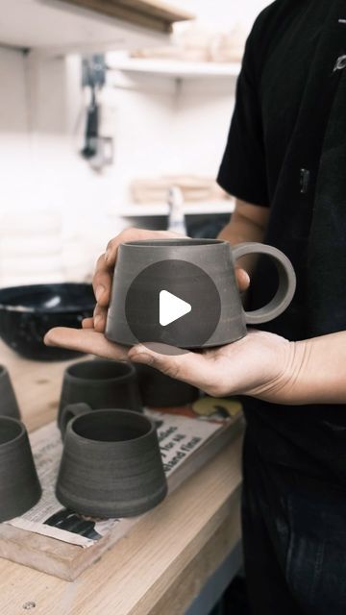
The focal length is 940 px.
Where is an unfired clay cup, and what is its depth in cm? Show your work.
Pixel: (110, 462)
Edge pixels: (76, 404), (138, 514)
Size in the image = sqrt((138 - 76)^2 + (514 - 404)^2) = 126 px
Actual size ≈ 10.5 cm
Distance = focal length * actual size / size in the image = 940 * 10.5 / 126 = 78.3 cm
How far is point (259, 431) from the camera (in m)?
0.83
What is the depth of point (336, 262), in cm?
74.5
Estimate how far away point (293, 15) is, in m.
0.86
